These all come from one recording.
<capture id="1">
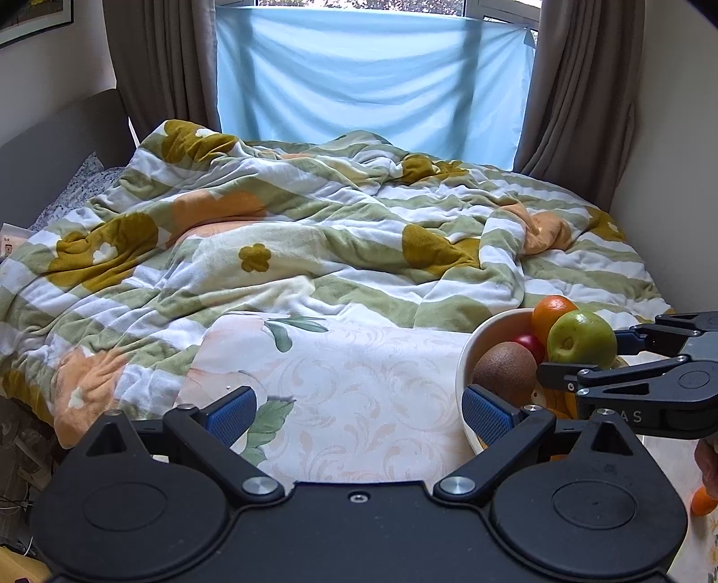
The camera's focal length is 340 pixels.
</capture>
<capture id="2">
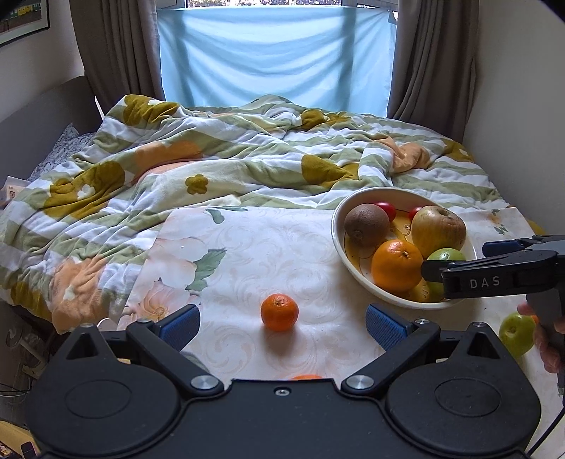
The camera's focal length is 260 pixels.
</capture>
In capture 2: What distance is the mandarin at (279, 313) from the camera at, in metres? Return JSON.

{"result_m": 0.235}

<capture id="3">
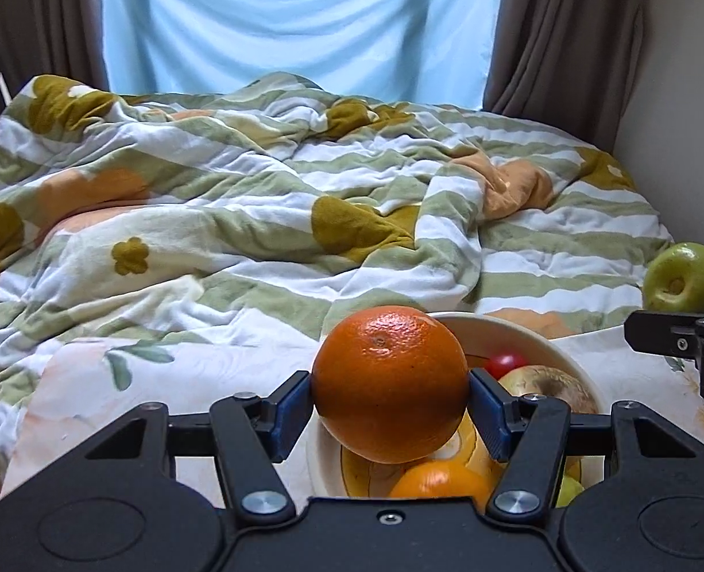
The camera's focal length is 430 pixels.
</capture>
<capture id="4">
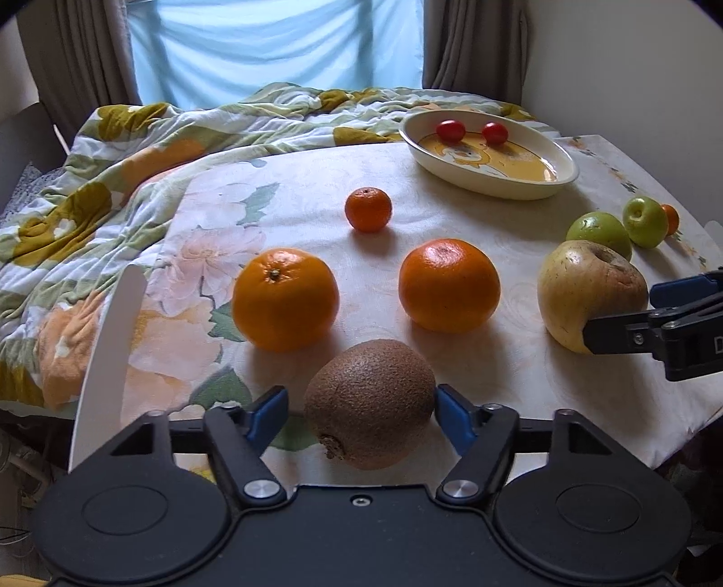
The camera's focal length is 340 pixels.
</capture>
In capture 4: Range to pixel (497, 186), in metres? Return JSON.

{"result_m": 0.256}

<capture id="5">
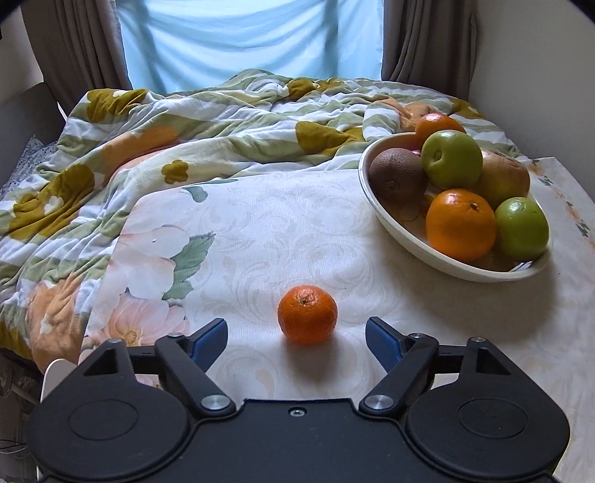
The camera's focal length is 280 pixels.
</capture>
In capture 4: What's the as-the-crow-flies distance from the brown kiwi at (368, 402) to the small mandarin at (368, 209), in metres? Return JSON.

{"result_m": 0.159}

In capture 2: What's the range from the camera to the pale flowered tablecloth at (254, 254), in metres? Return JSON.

{"result_m": 0.315}

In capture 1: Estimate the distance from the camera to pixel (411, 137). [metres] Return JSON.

{"result_m": 1.271}

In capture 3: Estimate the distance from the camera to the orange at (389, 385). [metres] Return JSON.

{"result_m": 0.123}

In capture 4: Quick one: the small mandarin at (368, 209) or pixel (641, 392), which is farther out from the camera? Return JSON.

{"result": "small mandarin at (368, 209)"}

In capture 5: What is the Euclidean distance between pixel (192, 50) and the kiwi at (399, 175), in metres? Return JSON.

{"result_m": 1.387}

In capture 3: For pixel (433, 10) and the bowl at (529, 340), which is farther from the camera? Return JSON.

{"result": "pixel (433, 10)"}

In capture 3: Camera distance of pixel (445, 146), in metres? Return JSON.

{"result_m": 0.904}

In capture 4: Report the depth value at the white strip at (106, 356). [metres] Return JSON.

{"result_m": 0.150}

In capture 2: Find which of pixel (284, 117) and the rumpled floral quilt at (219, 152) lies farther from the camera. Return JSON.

{"result": "pixel (284, 117)"}

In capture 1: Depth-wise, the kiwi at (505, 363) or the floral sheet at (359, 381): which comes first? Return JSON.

{"result": "kiwi"}

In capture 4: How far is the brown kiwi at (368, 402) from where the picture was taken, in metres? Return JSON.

{"result_m": 0.120}

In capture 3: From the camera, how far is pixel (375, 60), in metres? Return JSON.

{"result_m": 1.258}

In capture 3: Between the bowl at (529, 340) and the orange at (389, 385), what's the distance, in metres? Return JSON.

{"result_m": 0.202}

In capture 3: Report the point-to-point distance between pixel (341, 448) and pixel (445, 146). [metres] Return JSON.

{"result_m": 0.800}

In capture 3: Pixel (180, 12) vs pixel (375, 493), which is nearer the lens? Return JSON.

{"result": "pixel (375, 493)"}

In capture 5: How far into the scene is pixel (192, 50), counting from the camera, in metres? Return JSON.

{"result_m": 1.005}

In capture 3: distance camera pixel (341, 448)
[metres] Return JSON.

{"result_m": 0.252}

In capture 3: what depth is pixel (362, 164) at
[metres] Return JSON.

{"result_m": 0.876}

